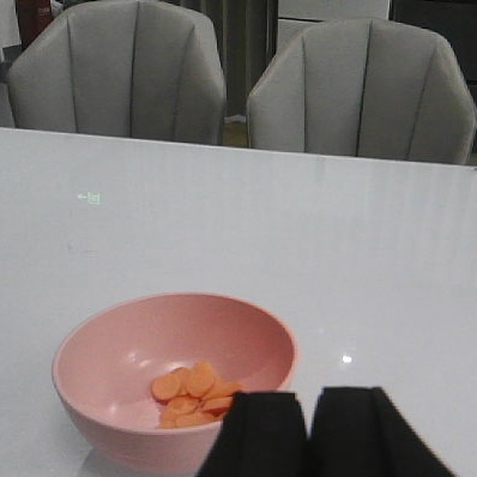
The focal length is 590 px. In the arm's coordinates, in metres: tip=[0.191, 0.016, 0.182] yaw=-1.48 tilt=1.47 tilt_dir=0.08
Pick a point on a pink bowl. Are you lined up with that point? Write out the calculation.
Pink bowl: at (191, 326)
Going straight down, the gripper lands at: (310, 435)
Error right in the picture ~ -0.072 m
Error up in the picture ~ 0.248 m
Picture right, in the arm's axes = (cos(yaw), sin(yaw)) = (cos(-1.48), sin(-1.48)) = (0.091, -0.996)
Picture up, in the arm's axes = (-sin(yaw), cos(yaw)) = (0.996, 0.091)
Move = error right * picture right + error up * picture up = -0.072 * (0.091, -0.996) + 0.248 * (0.996, 0.091) = (0.240, 0.094) m
Goal = tip + move = (0.191, 0.016) + (0.240, 0.094) = (0.431, 0.110) m
Distance to move = sqrt(0.240**2 + 0.094**2) = 0.258 m
Lined up (within 0.02 m)? 0.258 >= 0.02, so no
